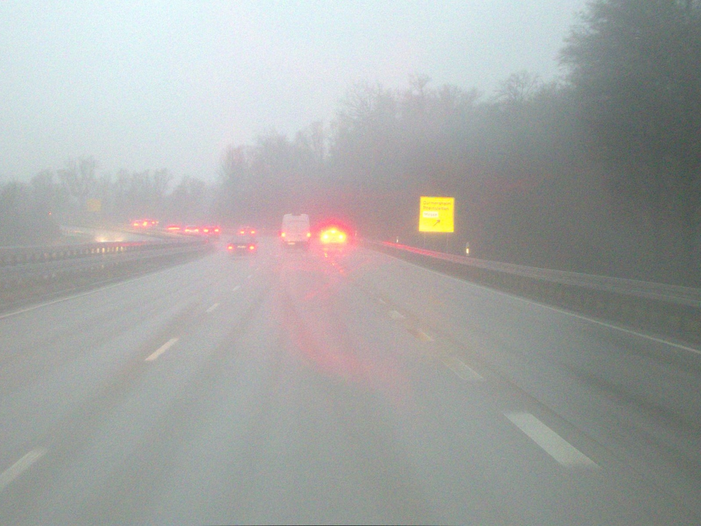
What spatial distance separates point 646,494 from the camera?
9.18m

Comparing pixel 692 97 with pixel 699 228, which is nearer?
pixel 692 97

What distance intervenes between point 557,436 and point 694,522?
368 cm

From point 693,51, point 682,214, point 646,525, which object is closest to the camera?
point 646,525

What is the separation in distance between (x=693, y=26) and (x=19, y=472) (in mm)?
30954

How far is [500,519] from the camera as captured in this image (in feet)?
27.3

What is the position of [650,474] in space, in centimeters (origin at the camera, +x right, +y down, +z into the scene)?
(198, 139, 993)

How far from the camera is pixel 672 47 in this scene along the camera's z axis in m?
38.2

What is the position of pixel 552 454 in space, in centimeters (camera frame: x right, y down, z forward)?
(144, 136, 1079)

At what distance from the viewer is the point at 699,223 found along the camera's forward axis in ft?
138

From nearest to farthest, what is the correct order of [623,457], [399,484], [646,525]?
[646,525]
[399,484]
[623,457]

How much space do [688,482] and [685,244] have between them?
3946 cm

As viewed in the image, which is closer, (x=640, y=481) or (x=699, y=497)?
(x=699, y=497)

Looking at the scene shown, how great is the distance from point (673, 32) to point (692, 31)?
46cm

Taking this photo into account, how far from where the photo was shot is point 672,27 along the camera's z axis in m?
37.9

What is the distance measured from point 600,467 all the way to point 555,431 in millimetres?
1785

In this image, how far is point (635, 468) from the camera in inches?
404

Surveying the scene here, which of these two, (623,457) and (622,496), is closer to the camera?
(622,496)

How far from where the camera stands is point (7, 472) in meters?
9.63

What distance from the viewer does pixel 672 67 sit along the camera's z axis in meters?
37.6

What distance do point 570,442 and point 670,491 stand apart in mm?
2044

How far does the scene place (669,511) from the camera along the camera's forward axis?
8.61m

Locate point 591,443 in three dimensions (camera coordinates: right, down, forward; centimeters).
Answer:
(184, 136, 1149)
